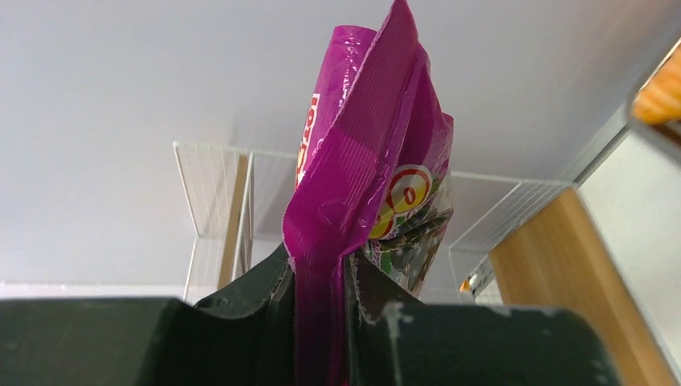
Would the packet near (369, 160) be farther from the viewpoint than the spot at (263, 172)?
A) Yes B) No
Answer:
B
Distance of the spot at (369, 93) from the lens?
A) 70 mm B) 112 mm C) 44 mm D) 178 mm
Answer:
B
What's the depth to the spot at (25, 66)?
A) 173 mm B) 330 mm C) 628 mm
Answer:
B
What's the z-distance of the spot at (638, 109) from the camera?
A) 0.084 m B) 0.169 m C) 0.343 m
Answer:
C
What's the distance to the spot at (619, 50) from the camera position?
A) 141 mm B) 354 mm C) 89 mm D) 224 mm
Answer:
B
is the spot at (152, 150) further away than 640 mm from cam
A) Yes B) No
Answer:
B
